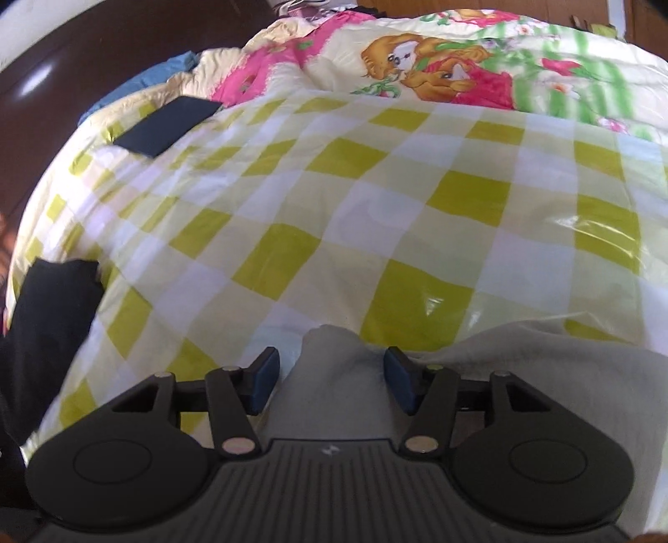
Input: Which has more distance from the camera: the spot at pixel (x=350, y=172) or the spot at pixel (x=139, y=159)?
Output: My answer is the spot at pixel (x=139, y=159).
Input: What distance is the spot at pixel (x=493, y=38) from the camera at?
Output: 45.6 cm.
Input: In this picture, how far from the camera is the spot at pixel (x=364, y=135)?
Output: Around 27.8 cm.
